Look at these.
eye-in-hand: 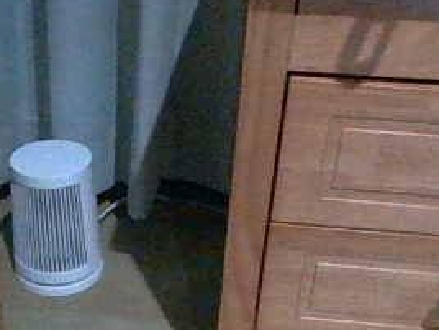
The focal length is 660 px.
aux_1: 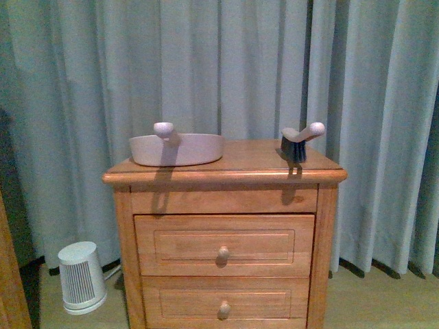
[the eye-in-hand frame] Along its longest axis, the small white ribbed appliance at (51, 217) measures 0.22 m.
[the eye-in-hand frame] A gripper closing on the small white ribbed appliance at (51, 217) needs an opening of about 0.11 m.
